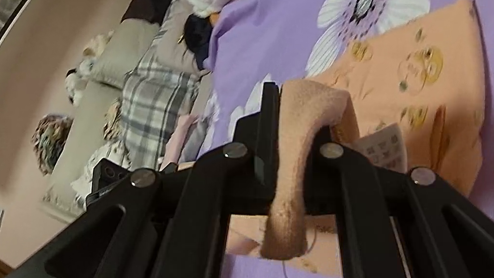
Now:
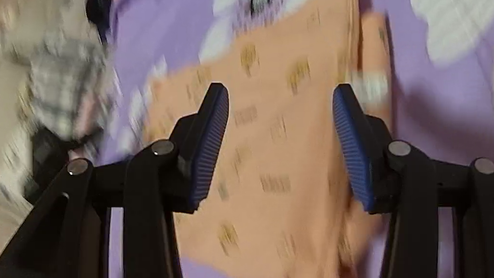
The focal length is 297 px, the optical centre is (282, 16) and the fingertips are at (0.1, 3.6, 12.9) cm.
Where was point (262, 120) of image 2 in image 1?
[379, 117]
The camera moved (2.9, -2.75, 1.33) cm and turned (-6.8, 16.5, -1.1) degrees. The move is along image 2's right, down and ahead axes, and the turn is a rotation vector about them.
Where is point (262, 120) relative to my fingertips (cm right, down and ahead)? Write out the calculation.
In image 1: (379, 117)
Lens distortion: too large to triangulate
Depth ≈ 24.1 cm
Right of the camera ≈ -1.7 cm
Down from the camera ≈ 8.8 cm
From the fingertips = (right, down, depth) − fingertips = (-1.7, 8.8, 24.1) − (0.1, 3.6, 12.9) = (-1.8, 5.2, 11.2) cm
Between the fingers? no
